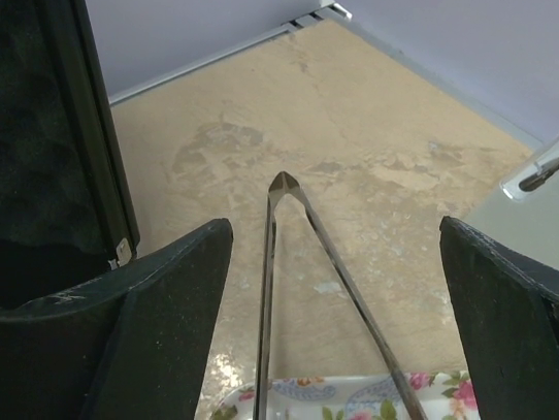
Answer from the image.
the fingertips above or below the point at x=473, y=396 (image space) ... above
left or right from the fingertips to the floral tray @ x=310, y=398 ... left
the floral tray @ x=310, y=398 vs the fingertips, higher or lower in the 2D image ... lower
